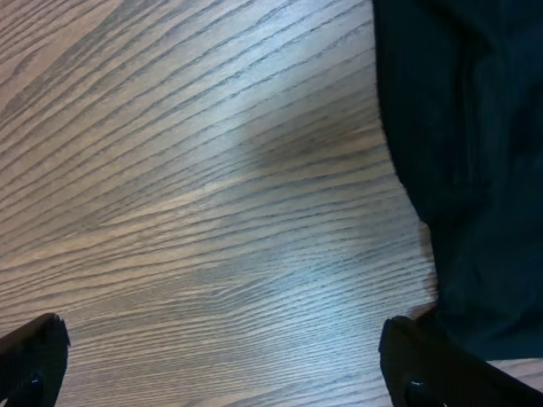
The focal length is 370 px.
what's the side-to-side gap from the fingers to the black garment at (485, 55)
Round it.
=> Right by 11 centimeters.
Determine, in the wrist camera frame, whether the TCP must shift up or down to point straight at the black garment.
=> Up.
